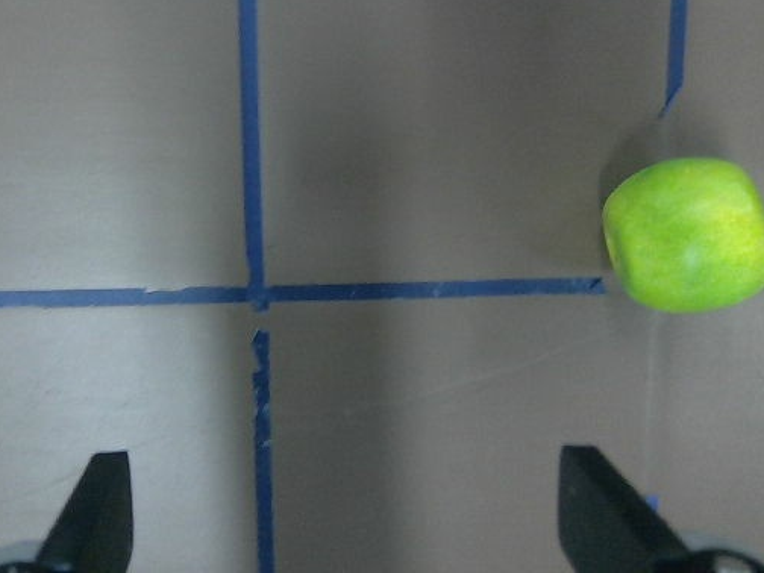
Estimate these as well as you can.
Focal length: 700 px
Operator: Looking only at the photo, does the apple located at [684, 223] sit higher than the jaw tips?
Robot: yes
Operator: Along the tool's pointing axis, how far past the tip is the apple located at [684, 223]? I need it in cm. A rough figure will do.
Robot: 22
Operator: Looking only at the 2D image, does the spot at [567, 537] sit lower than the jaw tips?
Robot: yes
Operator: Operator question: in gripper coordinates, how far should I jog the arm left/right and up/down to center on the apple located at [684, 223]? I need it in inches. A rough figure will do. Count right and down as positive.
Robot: (8, -1)
